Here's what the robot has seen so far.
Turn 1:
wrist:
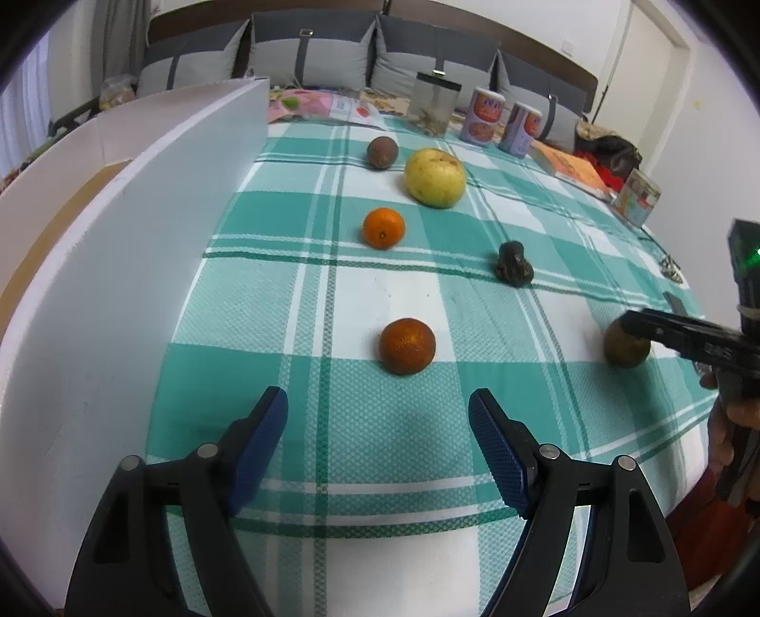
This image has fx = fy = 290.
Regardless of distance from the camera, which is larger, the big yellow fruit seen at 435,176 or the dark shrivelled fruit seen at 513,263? the big yellow fruit
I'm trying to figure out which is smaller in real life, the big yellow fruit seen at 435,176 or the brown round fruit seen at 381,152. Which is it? the brown round fruit
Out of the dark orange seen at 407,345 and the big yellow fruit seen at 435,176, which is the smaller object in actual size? the dark orange
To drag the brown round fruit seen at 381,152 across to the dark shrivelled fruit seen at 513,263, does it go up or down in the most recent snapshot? down
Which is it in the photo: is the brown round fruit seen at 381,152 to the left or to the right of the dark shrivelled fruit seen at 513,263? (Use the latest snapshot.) left
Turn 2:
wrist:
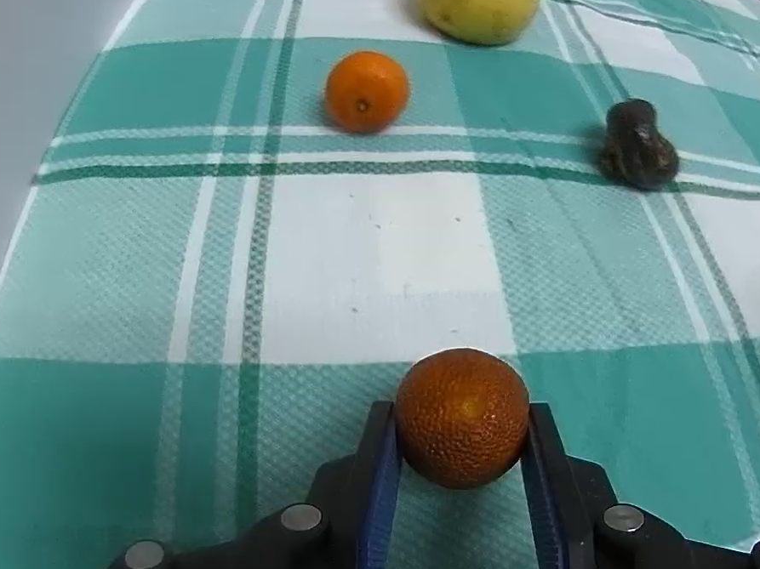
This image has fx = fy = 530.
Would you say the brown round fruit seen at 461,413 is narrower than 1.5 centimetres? no
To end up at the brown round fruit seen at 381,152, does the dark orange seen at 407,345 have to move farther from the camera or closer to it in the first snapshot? farther
